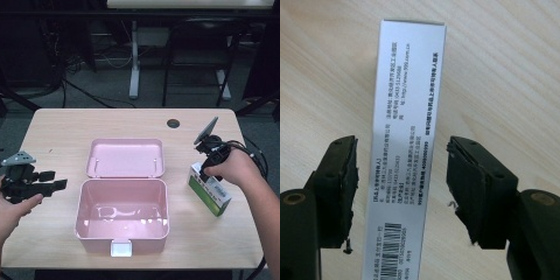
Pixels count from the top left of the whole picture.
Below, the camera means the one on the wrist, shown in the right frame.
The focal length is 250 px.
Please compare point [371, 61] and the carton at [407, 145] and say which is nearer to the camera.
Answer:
the carton at [407, 145]
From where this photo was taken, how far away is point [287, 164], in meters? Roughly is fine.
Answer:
0.19 meters
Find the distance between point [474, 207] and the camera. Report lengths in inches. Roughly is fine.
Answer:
3 inches
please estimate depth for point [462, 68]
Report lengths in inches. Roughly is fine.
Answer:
8 inches
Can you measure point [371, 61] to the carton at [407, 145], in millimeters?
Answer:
107 millimeters
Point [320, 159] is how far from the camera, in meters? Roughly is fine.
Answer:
0.20 meters
